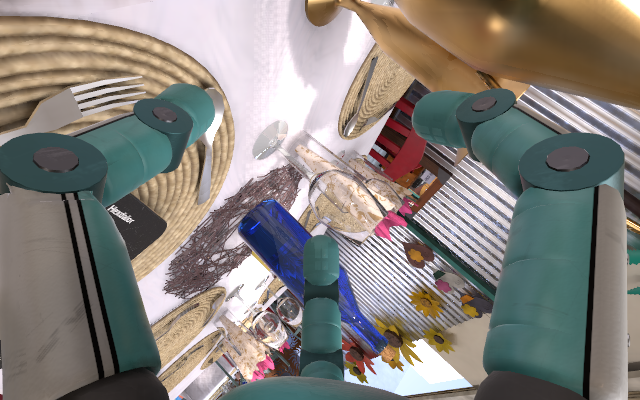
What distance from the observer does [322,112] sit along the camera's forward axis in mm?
555

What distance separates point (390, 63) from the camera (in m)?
0.632

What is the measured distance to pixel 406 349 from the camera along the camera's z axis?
11.215 feet

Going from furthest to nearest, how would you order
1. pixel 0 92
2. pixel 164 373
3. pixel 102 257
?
pixel 164 373 → pixel 0 92 → pixel 102 257

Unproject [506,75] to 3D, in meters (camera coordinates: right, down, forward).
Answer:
(0.117, -0.078, 0.203)

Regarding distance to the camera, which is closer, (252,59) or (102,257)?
(102,257)

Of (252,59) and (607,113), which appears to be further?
(607,113)

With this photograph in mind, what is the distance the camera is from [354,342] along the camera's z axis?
4.424m

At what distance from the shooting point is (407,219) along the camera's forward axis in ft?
8.064

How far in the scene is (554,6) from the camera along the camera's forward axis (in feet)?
0.515

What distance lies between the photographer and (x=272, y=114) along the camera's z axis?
0.433 meters

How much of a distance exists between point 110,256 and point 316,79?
1.448 feet

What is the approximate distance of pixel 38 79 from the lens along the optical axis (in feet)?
0.627

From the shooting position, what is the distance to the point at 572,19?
0.158 metres

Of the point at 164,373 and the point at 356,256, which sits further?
the point at 356,256

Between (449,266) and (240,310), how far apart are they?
1787 millimetres

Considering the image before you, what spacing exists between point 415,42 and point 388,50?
0.030 meters

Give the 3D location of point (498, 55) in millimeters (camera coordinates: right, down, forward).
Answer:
(104, -84, 187)

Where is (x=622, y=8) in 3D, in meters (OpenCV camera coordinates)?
(0.141, -0.090, 0.150)

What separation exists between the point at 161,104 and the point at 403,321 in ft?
11.728

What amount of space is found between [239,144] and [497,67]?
31.0cm

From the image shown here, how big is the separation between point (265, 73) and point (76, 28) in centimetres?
19.6

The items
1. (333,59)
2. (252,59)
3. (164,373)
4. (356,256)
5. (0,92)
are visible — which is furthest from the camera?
(356,256)
